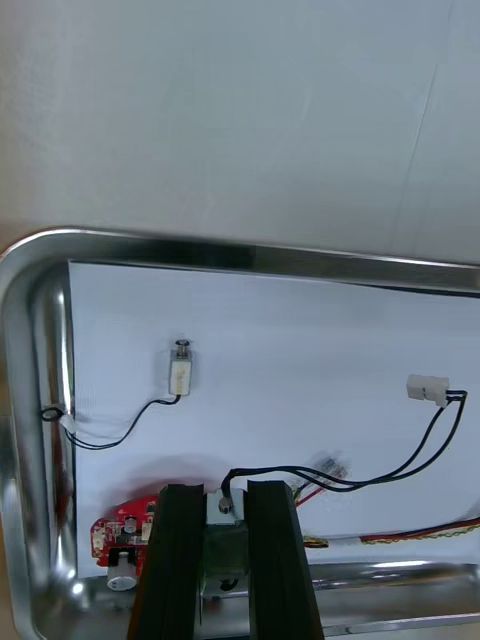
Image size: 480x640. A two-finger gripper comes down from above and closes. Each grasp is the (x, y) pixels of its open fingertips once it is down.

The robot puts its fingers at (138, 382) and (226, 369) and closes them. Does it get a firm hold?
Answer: Yes

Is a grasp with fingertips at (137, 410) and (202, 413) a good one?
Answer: No

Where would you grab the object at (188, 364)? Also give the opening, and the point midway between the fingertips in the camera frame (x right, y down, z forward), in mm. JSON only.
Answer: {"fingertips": [[144, 368], [211, 376]], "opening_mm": 34, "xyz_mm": [-27, 32, 201]}

